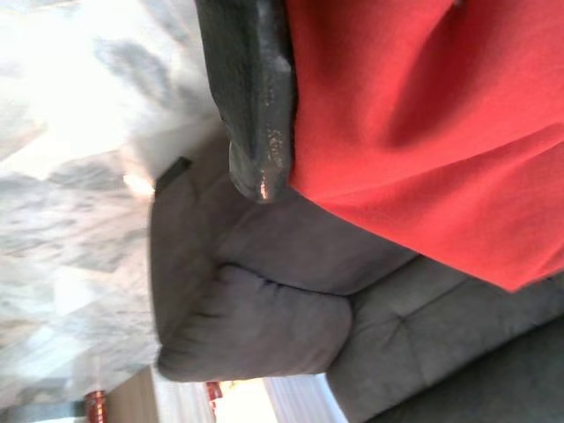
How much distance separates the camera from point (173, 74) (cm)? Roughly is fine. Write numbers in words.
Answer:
seventy-seven centimetres
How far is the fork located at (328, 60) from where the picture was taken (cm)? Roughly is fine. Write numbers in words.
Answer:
not in frame
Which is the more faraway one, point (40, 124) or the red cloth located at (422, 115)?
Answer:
point (40, 124)
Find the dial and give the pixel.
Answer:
not in frame
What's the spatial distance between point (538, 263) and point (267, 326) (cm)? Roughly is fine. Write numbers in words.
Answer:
sixty-eight centimetres
